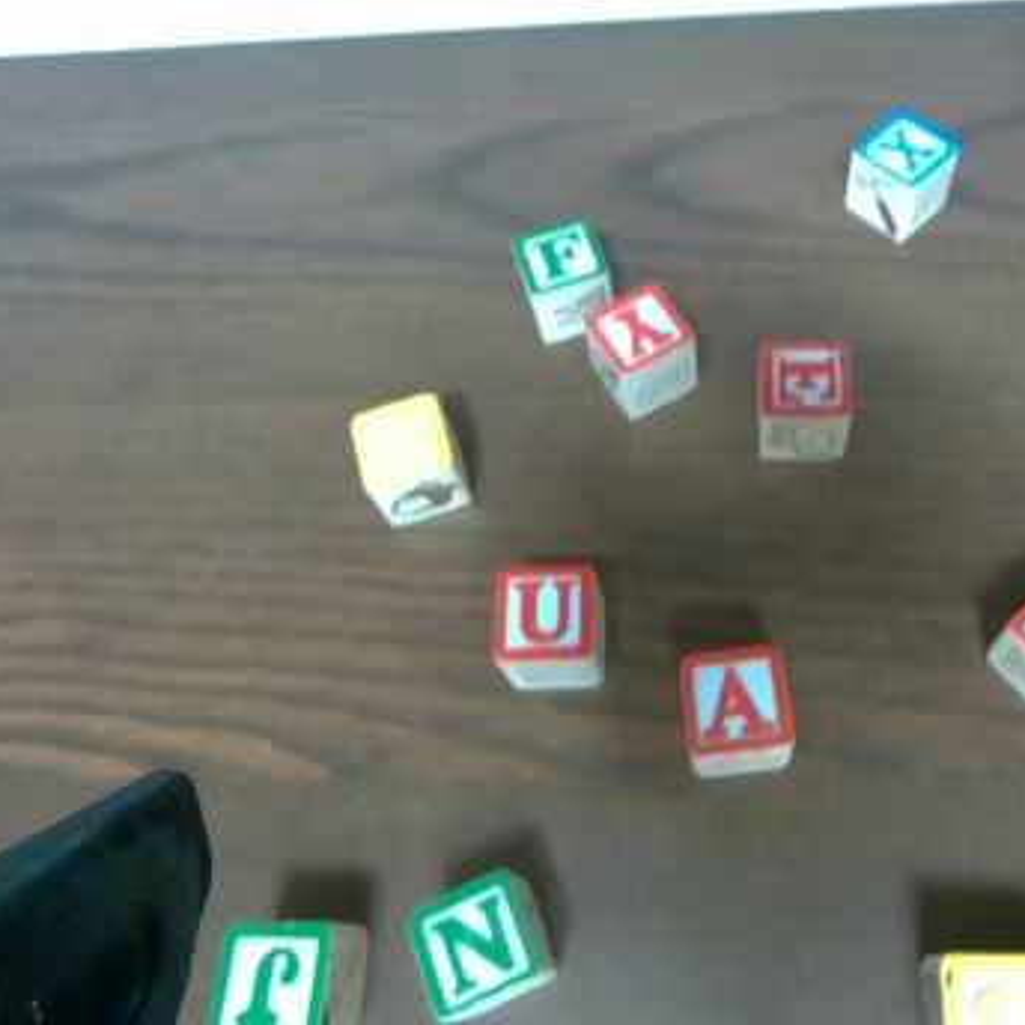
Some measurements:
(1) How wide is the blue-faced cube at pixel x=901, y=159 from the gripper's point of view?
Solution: 0.04 m.
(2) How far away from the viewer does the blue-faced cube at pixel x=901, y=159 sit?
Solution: 0.37 m.
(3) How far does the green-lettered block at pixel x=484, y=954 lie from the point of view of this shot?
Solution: 0.25 m.
